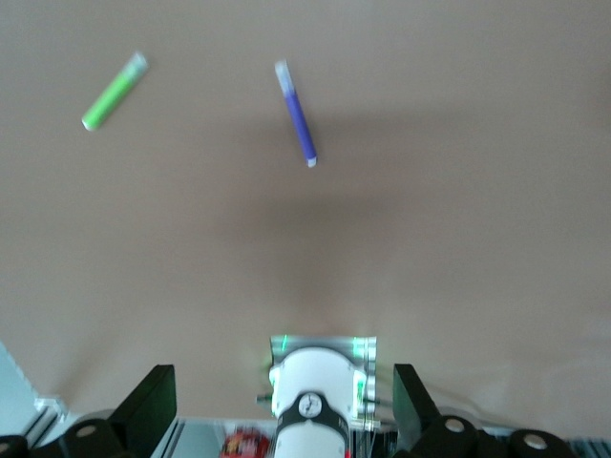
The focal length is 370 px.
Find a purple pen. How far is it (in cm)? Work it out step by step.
Pixel: (293, 105)
Opposite edges: (279, 61), (313, 166)
Size in the image = sqrt((313 - 279)^2 + (166 - 61)^2) = 110 px
True size: about 13.9 cm
Distance = focal length * true size / size in the image = 370 * 13.9 / 110 = 46.8 cm
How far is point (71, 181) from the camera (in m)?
0.564
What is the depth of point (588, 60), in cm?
42.1
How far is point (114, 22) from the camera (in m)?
0.449
